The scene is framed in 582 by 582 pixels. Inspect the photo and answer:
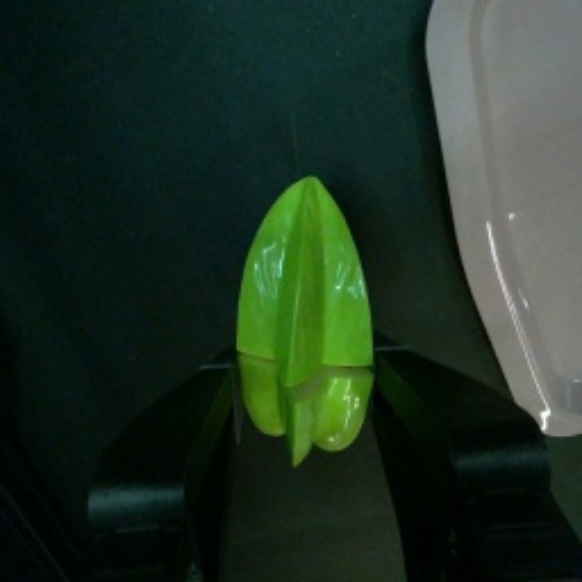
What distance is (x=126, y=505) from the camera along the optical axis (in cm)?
6.9

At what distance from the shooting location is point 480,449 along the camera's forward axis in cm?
7.3

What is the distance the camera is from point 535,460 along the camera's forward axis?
7.3cm

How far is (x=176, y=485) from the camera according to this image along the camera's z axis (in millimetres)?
70

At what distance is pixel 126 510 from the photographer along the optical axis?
69mm

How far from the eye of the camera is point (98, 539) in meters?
0.069
